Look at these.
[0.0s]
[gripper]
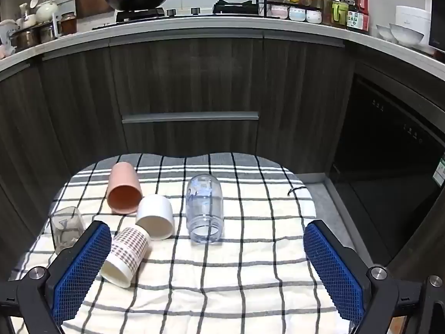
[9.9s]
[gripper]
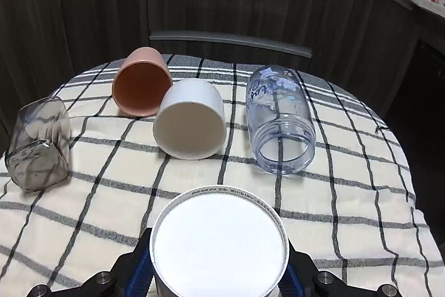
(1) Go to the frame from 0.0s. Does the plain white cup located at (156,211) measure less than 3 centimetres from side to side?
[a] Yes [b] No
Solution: b
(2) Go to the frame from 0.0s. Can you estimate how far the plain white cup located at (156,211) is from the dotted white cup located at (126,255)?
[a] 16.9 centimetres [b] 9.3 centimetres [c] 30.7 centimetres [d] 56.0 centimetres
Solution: b
